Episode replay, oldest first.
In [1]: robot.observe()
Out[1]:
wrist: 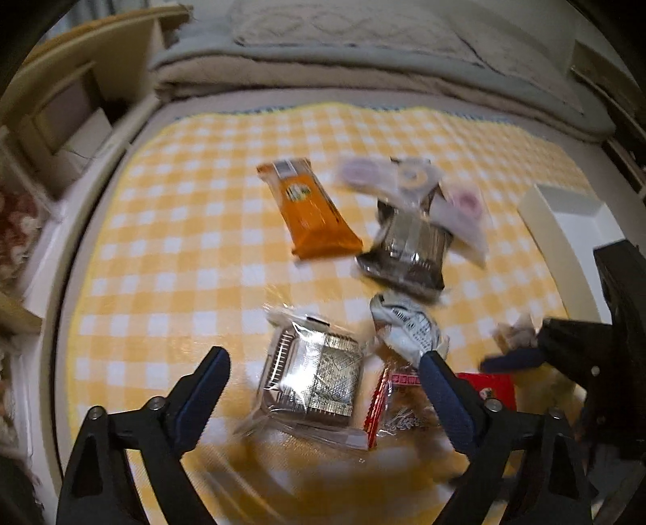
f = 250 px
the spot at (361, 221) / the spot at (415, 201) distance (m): 0.068
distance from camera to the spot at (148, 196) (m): 0.262
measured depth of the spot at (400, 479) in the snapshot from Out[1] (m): 0.150
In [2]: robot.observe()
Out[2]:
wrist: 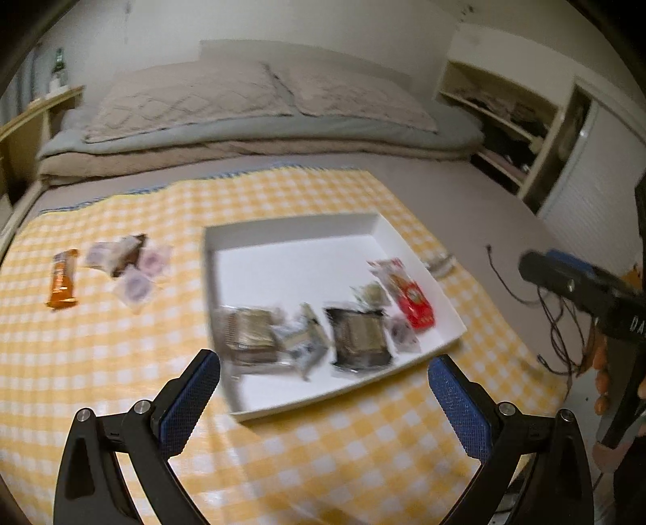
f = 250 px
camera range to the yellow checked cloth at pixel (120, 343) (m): 0.287
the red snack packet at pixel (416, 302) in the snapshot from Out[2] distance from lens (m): 0.387
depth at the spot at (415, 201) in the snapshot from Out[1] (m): 0.265
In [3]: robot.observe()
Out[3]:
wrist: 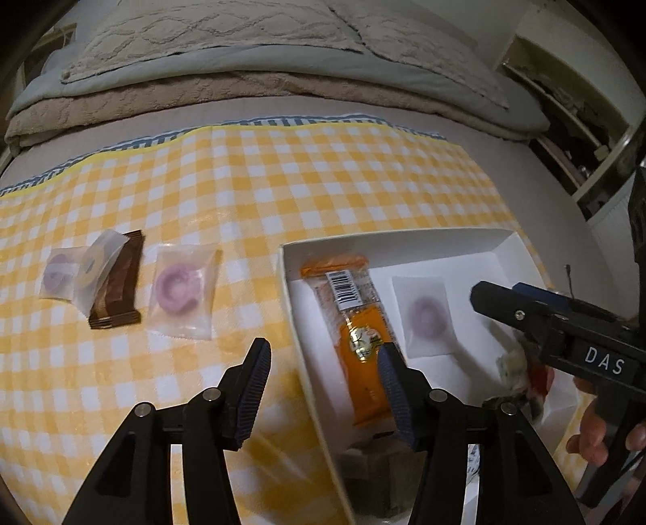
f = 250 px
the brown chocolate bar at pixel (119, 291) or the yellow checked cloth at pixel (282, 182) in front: brown chocolate bar
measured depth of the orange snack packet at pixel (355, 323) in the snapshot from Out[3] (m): 0.190
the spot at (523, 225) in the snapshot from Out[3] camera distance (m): 0.410
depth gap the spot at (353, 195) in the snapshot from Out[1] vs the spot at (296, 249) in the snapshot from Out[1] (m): 0.050
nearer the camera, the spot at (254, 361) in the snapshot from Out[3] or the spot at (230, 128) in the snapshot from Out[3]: spot at (254, 361) in the snapshot from Out[3]
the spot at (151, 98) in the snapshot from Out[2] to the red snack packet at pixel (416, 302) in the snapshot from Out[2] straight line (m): 0.973
